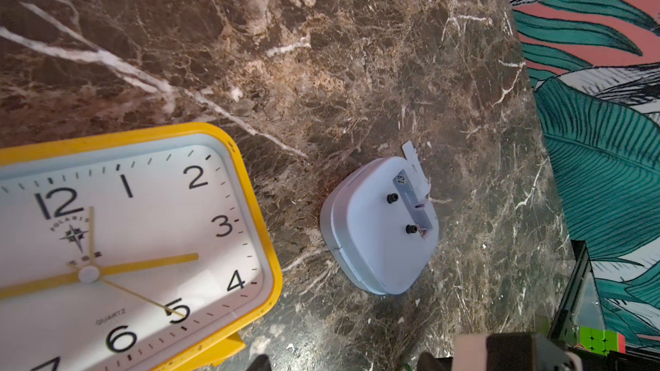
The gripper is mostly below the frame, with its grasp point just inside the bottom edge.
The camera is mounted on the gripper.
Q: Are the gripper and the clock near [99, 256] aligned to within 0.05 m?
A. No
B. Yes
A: A
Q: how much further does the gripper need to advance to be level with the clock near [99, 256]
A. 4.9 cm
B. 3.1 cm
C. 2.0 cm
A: B
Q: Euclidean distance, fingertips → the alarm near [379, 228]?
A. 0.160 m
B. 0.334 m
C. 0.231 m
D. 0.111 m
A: D
